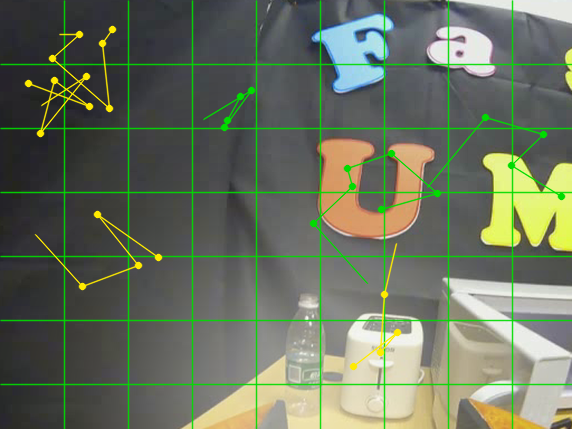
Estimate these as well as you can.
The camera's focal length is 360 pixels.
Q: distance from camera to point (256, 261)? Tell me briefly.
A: Somewhere near 0.944 m.
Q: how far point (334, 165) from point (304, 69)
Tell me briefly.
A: Looks like 0.373 m.
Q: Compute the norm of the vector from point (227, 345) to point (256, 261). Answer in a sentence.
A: I'd say 0.278 m.
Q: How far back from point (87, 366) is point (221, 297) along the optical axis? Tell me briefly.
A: Around 0.299 m deeper.
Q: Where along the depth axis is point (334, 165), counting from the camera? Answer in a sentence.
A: It's 0.934 m away.
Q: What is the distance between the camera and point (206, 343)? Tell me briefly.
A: 0.861 m from the camera.
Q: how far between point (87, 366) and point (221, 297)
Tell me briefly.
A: About 0.416 m apart.
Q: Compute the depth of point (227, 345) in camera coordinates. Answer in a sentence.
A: It's 0.922 m away.
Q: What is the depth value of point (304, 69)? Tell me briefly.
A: About 1.012 m from the camera.
